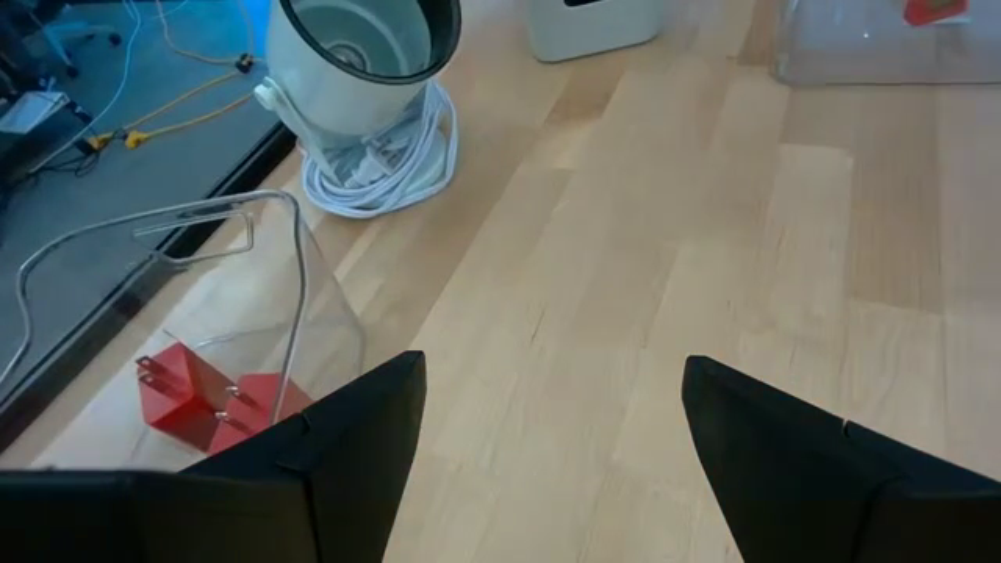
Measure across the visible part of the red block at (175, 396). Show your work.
Real size: about 4.3 cm
Edge pixels: (159, 429), (196, 355)
Apparent size = sqrt((196 - 159)^2 + (429 - 355)^2) = 83 px
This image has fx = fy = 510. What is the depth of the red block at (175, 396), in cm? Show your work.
Depth = focal length * real size / apparent size = 510 * 4.3 / 83 = 26.4 cm
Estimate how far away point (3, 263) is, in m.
2.034
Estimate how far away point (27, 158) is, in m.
2.503
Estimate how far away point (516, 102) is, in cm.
46.9
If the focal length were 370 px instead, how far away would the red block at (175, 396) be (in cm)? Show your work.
Depth = focal length * real size / apparent size = 370 * 4.3 / 83 = 19.2 cm
